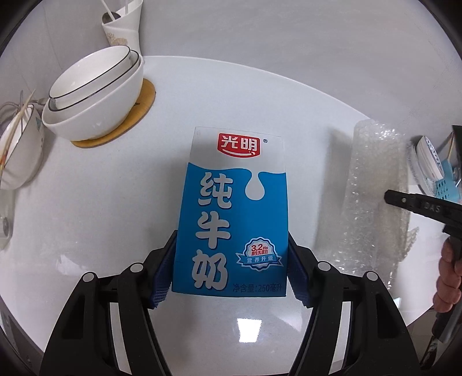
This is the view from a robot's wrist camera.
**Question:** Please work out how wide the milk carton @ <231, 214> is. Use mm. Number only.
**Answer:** 61

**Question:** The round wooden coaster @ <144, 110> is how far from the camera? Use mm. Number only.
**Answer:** 239

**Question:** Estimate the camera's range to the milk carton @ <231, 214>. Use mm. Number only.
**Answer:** 97

